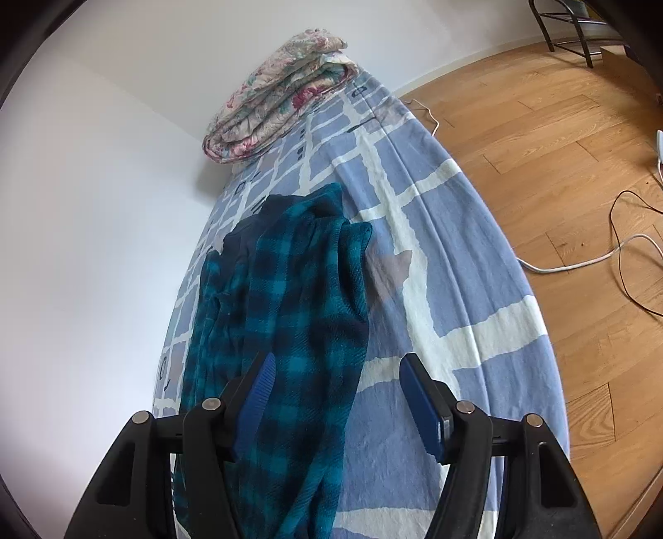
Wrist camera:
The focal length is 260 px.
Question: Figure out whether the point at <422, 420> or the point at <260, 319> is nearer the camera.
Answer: point at <422, 420>

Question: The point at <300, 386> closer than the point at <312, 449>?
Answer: No

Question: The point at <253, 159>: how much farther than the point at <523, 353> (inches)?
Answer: 34.1

